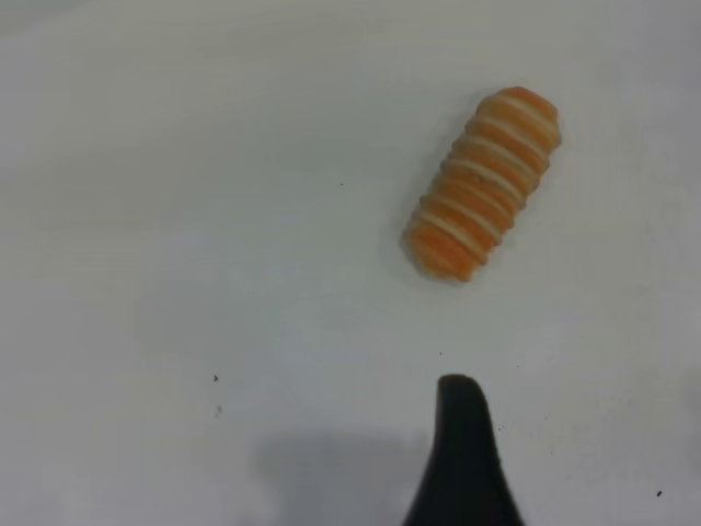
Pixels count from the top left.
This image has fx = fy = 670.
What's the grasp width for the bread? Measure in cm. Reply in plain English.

Around 6.3 cm, I'd say.

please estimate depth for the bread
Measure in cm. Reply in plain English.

Estimated at 44.3 cm.

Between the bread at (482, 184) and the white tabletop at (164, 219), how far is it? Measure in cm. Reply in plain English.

Close to 22.7 cm.

